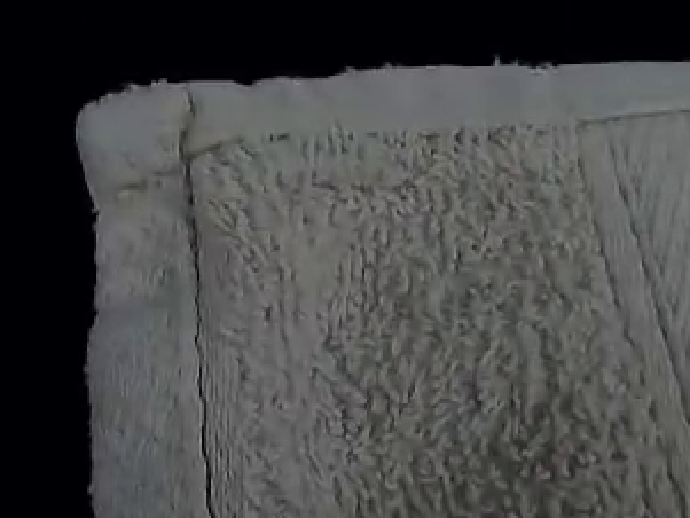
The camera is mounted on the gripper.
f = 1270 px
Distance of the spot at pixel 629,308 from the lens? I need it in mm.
144

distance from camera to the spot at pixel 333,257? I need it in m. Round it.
0.14

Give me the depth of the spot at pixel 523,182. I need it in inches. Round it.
6

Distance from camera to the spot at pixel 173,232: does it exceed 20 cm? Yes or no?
No

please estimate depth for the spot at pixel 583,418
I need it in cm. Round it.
14

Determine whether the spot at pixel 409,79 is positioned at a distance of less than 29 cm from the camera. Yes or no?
Yes

